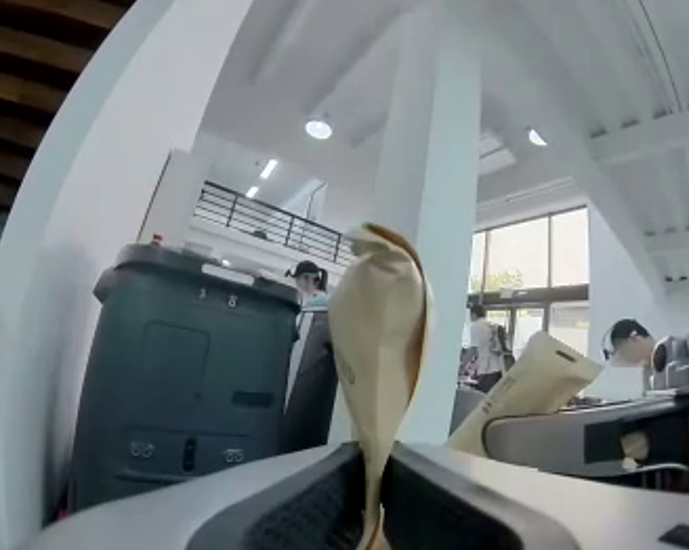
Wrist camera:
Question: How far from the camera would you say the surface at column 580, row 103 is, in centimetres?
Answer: 159.1 centimetres.

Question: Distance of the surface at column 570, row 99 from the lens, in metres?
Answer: 1.587 metres.

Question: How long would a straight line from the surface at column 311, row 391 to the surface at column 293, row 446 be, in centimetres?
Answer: 24.2 centimetres.

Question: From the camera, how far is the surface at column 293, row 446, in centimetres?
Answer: 114.3 centimetres.

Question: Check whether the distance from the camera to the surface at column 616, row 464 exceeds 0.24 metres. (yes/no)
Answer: No.

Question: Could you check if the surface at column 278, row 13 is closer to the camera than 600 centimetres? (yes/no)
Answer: Yes.

